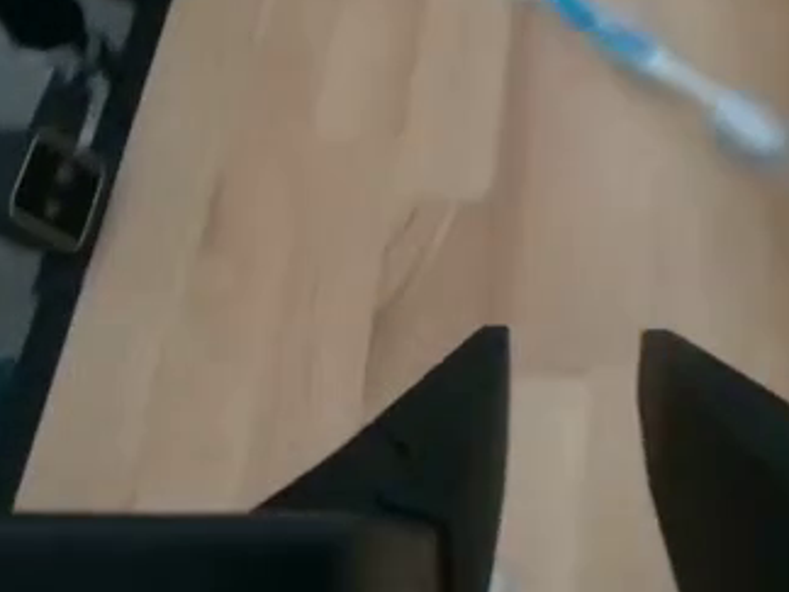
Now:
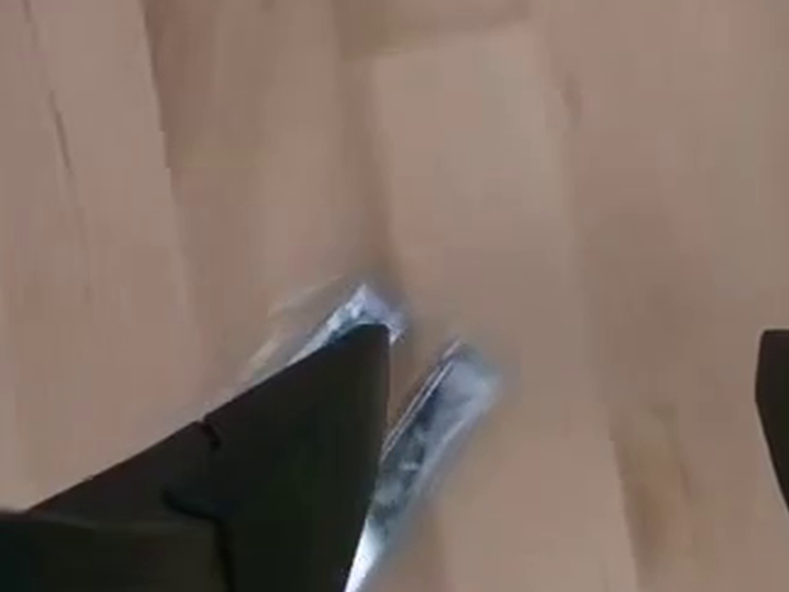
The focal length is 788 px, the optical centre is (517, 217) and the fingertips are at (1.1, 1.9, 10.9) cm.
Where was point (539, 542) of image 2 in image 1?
out of view
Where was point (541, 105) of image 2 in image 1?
[581, 428]
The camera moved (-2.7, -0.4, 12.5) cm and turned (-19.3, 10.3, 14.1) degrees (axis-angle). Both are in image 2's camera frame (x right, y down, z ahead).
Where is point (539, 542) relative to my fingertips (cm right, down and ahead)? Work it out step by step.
Match in image 1: out of view, so can't triangulate
Estimated depth ≈ 17.2 cm
Right of the camera = (x - centre x) · depth / focal length = (539 - 517) · 17.2 / 788 = 0.5 cm
Down from the camera = (y - centre y) · depth / focal length = (542 - 217) · 17.2 / 788 = 7.1 cm
From the fingertips = (right, down, depth) - fingertips = (0.5, 7.1, 17.2) - (1.1, 1.9, 10.9) = (-0.6, 5.2, 6.3) cm
Between the fingers? no
